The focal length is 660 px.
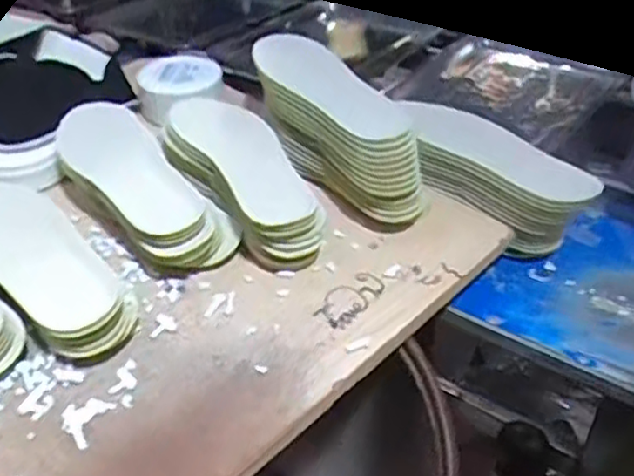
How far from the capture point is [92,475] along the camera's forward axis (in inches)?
17.73

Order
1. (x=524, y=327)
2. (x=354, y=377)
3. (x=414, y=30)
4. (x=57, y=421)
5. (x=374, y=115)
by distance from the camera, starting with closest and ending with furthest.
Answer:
(x=57, y=421)
(x=354, y=377)
(x=524, y=327)
(x=374, y=115)
(x=414, y=30)

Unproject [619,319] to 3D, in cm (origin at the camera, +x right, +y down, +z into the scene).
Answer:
(29.7, 8.0, 64.5)

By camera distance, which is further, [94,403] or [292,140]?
[292,140]

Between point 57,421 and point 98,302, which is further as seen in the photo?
point 98,302

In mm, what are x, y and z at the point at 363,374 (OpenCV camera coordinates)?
(38, 111, 533)

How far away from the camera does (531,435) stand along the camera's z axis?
3.110 ft

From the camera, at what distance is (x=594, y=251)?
2.445 feet

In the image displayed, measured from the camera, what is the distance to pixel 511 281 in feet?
2.292

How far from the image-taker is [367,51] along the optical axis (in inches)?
67.29

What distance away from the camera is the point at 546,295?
0.680m

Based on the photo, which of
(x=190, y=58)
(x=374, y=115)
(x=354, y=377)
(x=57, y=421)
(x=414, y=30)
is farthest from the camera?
(x=414, y=30)

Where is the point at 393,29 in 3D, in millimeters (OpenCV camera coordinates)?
(169, -462, 1456)

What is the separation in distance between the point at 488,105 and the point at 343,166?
1.787 ft

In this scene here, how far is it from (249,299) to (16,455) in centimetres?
22.3

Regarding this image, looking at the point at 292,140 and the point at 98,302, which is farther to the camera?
the point at 292,140

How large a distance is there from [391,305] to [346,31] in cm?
139.5

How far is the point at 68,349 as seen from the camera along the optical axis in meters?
0.506

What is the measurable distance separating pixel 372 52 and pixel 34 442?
1.415m

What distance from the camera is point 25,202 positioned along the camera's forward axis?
59.6cm

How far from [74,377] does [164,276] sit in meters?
0.130

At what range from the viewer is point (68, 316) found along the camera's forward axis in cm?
53.8

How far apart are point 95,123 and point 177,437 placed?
0.360 metres
